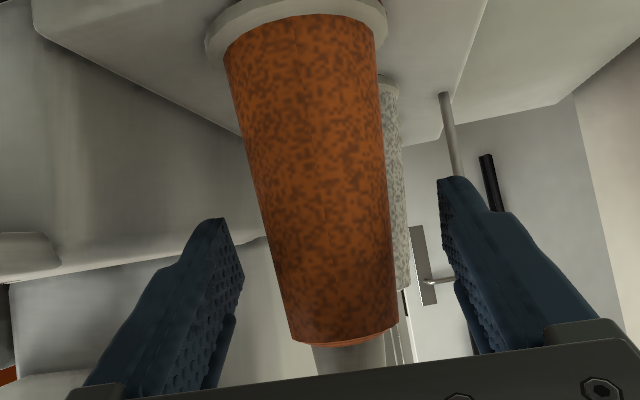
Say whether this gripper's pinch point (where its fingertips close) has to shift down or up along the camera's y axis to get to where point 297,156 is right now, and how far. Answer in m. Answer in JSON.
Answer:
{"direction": "up", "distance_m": 0.024}

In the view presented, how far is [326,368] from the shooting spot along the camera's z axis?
0.125 meters

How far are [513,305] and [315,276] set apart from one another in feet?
0.173

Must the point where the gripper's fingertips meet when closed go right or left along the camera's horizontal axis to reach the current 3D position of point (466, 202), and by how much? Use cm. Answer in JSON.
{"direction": "right", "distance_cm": 3.8}

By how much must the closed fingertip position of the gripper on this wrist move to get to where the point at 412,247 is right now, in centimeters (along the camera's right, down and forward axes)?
(22.8, 10.8, 89.1)

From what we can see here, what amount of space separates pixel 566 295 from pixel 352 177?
0.195 feet

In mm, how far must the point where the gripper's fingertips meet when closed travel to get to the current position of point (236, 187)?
107

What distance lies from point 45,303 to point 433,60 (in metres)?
0.295

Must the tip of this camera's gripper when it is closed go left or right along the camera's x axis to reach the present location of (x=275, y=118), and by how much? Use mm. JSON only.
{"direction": "left", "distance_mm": 18}

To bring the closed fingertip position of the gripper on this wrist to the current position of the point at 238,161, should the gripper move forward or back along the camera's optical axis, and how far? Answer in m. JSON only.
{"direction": "forward", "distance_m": 0.101}

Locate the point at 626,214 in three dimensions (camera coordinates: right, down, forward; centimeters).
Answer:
(28.5, 1.3, 38.5)

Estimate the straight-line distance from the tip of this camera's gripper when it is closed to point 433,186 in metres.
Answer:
0.961

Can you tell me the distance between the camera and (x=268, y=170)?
122mm

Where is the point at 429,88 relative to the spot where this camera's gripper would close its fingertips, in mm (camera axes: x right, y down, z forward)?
(54, -72, 72)

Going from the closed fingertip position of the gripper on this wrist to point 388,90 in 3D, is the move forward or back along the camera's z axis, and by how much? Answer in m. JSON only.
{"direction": "forward", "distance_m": 0.042}

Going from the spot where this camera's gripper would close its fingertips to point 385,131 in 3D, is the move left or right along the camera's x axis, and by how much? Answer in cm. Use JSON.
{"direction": "right", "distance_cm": 2.5}

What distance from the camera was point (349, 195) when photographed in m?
0.118

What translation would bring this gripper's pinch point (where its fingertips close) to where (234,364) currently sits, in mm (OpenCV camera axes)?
(-58, 90, 103)

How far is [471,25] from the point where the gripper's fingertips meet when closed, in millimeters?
94

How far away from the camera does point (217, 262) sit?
13.6 centimetres
